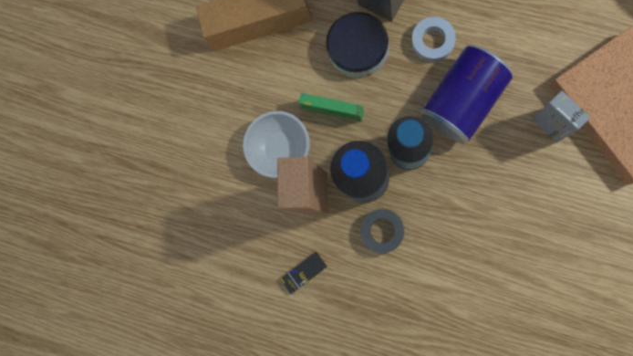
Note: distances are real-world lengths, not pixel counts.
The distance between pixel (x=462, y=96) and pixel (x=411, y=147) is 107 mm.
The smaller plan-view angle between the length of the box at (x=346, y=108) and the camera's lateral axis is 13 degrees.
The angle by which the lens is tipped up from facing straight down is 10 degrees.
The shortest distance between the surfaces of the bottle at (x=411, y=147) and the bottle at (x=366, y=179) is 11 mm.
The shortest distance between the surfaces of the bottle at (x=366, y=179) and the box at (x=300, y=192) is 18 mm.
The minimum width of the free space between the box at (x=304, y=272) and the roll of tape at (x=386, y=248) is 59 mm.
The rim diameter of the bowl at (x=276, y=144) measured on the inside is 82 mm.
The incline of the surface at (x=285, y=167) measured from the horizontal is 0 degrees.
